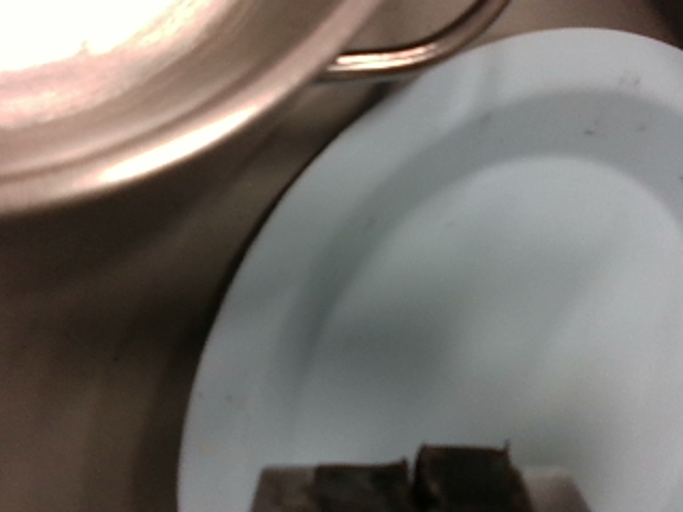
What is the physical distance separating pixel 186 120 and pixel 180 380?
0.068m

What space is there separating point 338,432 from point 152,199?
0.193ft

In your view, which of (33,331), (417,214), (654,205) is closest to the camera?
(33,331)

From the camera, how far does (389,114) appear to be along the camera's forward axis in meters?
0.110

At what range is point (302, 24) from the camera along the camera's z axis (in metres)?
0.068

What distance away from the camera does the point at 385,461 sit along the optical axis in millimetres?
138

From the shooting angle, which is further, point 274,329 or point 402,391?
point 402,391

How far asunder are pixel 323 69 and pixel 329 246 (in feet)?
0.165

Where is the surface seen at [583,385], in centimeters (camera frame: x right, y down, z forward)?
(5.5, 3.1, 15.6)

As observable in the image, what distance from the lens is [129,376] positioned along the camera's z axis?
115 millimetres

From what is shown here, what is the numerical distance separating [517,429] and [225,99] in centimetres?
11.5

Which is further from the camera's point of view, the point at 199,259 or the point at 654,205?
the point at 654,205

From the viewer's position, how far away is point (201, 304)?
117 millimetres

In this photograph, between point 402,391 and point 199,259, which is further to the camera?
point 402,391

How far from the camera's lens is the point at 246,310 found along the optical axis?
107 mm

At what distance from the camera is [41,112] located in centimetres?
9.9

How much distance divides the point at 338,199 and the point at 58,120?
0.147 feet

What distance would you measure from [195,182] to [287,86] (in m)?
0.052

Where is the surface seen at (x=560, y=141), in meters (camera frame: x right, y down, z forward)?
(0.043, -0.023, 0.136)

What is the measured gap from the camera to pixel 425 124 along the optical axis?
11.5cm

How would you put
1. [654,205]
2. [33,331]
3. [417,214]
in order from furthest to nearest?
[654,205], [417,214], [33,331]

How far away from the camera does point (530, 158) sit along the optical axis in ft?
0.445

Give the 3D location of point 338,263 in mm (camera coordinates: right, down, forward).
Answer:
(-3, 2, 119)
